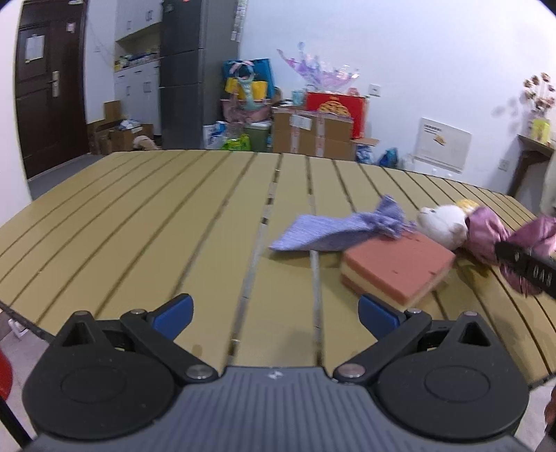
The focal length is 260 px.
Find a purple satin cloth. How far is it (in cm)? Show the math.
Position in the image: (361, 228)
Endpoints: (270, 245), (404, 214)
Span in the image = √((404 − 270)² + (245 − 214)²) = 138 px
True span ≈ 13.8 cm
Depth = focal length × true span / span in the image = 260 × 13.8 / 138 = 26.0 cm
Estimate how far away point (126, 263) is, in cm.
23.3
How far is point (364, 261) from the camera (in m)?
0.207
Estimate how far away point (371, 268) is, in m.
0.200
